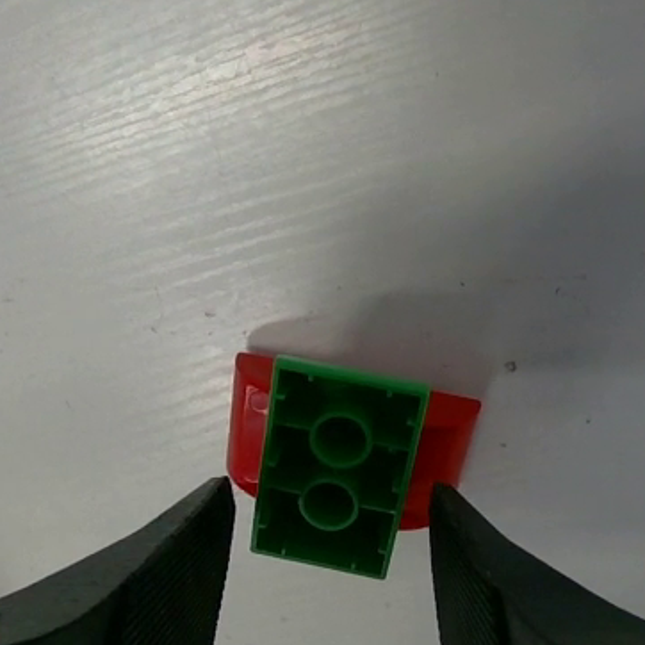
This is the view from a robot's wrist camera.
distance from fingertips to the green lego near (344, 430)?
1.4 cm
